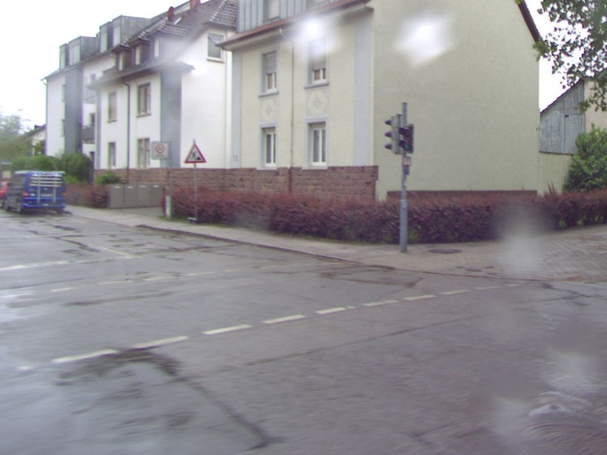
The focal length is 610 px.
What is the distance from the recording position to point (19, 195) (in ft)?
98.1

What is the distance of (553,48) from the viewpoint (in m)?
15.5

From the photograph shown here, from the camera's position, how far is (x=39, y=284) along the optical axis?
1028 centimetres

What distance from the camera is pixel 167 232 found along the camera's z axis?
20.1 meters

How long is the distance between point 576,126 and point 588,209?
46.4 ft

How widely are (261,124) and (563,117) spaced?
15.6 meters

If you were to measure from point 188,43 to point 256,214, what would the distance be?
1702cm

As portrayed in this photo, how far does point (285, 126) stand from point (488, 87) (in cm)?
827

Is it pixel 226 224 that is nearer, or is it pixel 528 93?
pixel 226 224

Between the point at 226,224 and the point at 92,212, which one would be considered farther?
the point at 92,212

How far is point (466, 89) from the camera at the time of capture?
74.2 ft

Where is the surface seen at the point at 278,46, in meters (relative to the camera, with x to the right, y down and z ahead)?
(-0.97, -7.00, 24.47)

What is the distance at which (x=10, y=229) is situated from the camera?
836 inches

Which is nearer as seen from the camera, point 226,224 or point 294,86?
point 226,224

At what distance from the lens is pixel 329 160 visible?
870 inches

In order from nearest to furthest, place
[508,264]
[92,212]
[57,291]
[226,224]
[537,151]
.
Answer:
[57,291] → [508,264] → [226,224] → [537,151] → [92,212]

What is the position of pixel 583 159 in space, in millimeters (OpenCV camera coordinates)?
(13241, -3017, 27182)

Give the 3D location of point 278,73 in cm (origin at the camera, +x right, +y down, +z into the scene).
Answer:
(-97, -597, 2455)

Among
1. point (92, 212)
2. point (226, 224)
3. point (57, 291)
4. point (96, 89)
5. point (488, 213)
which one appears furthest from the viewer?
point (96, 89)

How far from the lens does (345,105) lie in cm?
2125

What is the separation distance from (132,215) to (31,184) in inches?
217

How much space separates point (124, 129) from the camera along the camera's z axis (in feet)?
125

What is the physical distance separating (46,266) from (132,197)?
20.9m
